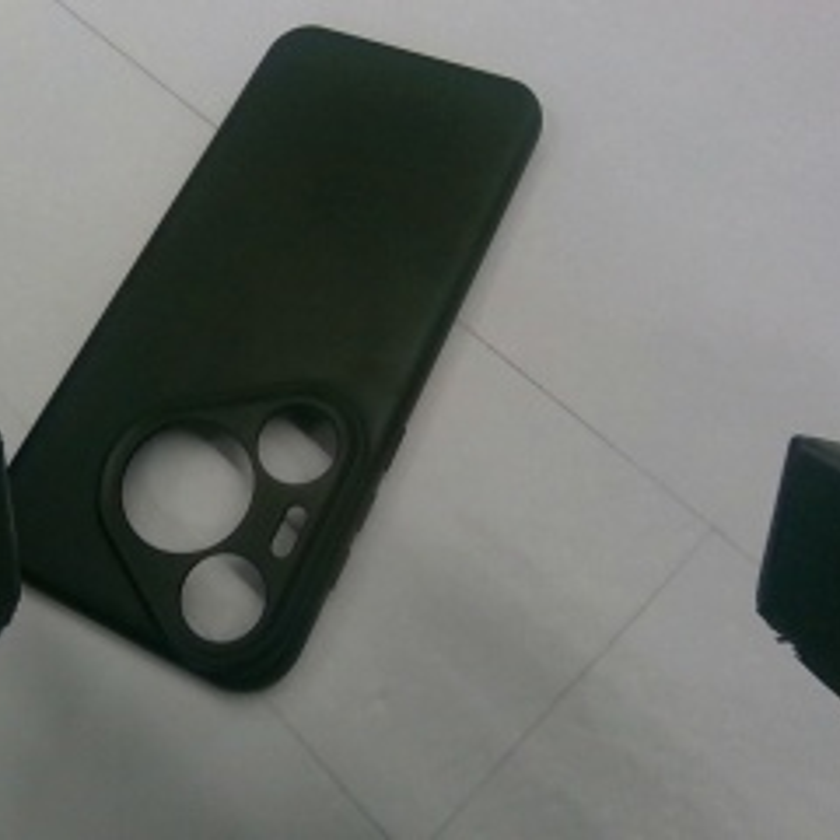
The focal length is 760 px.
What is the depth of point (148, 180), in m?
0.210
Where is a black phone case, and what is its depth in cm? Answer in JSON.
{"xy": [292, 292], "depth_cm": 18.2}
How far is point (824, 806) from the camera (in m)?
0.142
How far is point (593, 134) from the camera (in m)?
0.201
